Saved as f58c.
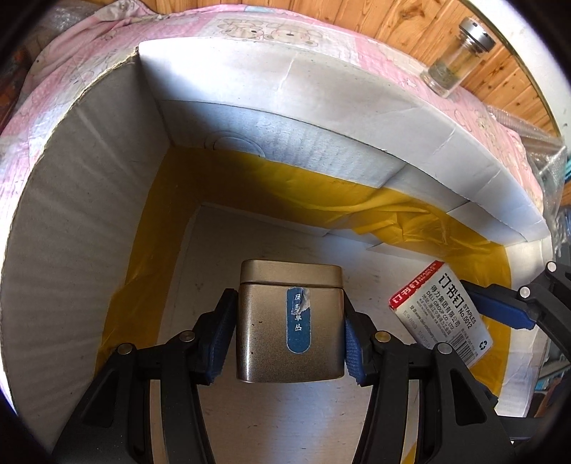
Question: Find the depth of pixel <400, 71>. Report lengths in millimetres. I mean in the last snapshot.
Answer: ~241 millimetres

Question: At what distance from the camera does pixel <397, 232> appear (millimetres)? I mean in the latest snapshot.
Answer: ~118 millimetres

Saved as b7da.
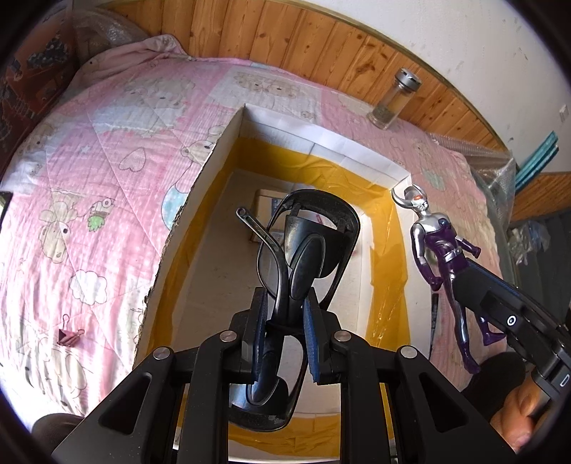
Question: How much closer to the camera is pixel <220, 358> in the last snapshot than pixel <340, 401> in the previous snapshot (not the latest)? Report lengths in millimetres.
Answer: 63 millimetres

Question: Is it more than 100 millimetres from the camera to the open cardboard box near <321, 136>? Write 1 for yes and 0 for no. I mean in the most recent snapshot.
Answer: 1

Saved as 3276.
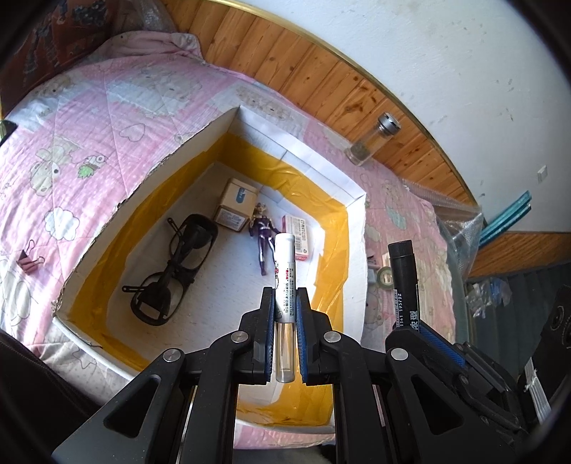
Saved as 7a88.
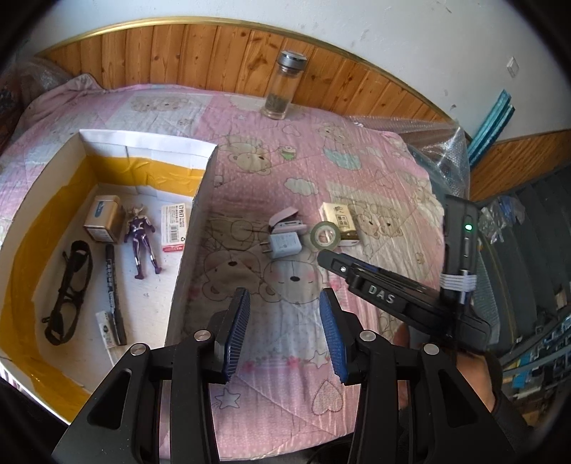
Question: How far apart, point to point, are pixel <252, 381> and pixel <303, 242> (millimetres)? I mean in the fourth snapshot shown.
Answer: ~205 millimetres

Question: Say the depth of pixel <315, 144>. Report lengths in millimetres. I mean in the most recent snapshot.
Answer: ~493 millimetres

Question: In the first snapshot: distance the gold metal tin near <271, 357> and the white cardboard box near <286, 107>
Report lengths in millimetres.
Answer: ~89 millimetres

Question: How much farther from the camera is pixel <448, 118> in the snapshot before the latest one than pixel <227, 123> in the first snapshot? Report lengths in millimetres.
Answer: 363 millimetres

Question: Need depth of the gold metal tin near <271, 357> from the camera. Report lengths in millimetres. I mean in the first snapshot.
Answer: ~82 millimetres

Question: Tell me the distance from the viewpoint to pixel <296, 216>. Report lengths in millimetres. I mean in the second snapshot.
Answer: ~128 millimetres

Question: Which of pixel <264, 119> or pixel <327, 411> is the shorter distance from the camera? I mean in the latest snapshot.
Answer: pixel <327, 411>

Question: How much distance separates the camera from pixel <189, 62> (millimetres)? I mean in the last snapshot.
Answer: ~378 millimetres

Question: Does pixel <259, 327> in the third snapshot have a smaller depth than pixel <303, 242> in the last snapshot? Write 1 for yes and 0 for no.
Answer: 1

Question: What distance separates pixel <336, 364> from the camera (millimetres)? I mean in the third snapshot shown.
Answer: ~66 millimetres

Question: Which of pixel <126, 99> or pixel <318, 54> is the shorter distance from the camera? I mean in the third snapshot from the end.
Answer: pixel <126, 99>

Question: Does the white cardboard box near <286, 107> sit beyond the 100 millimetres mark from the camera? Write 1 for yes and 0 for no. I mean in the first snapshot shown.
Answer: 0

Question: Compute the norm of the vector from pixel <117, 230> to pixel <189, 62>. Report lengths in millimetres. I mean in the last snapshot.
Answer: ~449 millimetres

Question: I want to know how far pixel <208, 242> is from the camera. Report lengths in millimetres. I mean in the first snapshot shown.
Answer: ~138 millimetres

